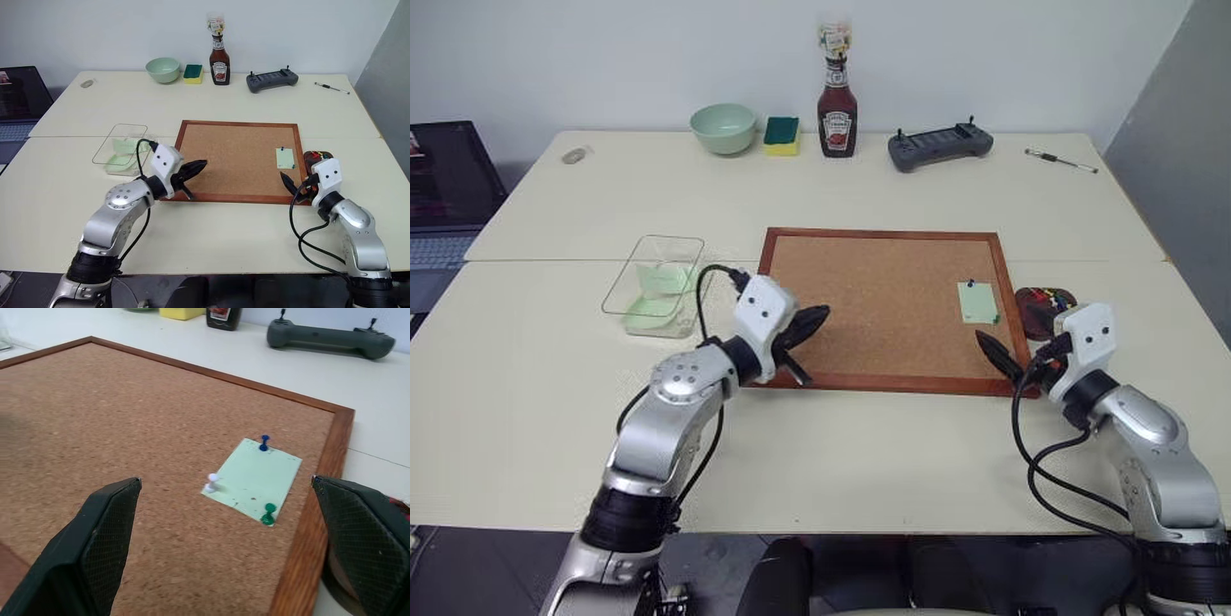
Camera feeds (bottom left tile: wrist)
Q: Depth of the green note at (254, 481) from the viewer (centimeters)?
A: 17.8
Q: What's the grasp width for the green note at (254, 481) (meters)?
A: 0.050
